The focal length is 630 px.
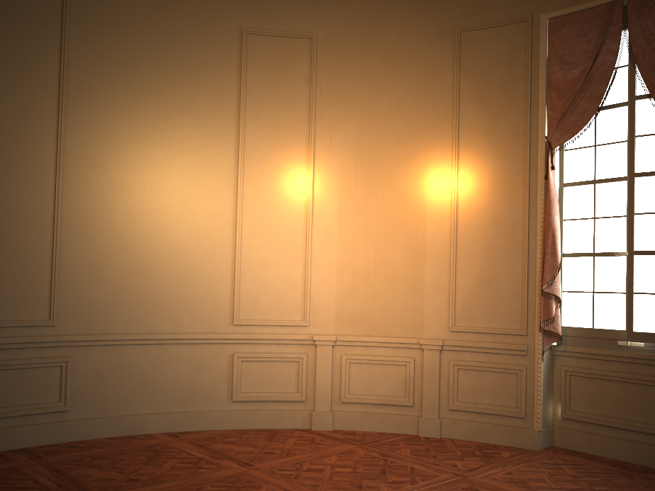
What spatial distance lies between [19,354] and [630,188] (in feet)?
16.6

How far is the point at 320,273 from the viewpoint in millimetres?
6006

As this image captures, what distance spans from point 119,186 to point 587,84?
408 centimetres

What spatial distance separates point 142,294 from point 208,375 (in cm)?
96

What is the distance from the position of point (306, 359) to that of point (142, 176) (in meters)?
2.25

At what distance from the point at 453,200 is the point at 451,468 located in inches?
93.7

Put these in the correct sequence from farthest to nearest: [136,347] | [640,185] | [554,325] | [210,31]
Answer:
[210,31]
[136,347]
[554,325]
[640,185]

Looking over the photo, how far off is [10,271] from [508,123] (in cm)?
435

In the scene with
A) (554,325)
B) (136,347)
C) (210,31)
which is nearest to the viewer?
(554,325)

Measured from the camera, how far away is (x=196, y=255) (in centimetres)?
586

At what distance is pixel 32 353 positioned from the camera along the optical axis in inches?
204

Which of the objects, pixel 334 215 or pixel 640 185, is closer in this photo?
pixel 640 185

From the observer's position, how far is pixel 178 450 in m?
5.07

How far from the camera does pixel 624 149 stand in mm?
5122

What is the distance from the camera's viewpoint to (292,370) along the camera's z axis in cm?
595

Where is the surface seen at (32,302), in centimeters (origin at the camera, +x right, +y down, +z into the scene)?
(-239, 46, 519)

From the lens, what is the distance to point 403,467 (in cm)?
465

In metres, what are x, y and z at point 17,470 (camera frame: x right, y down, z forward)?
(-2.18, 1.59, 4.47)

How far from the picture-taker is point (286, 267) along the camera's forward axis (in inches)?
236

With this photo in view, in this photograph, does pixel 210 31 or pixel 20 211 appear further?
pixel 210 31

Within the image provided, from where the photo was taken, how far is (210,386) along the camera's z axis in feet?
19.1

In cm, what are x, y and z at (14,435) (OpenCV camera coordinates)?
(-247, 150, 503)

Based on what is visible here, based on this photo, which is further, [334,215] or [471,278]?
[334,215]
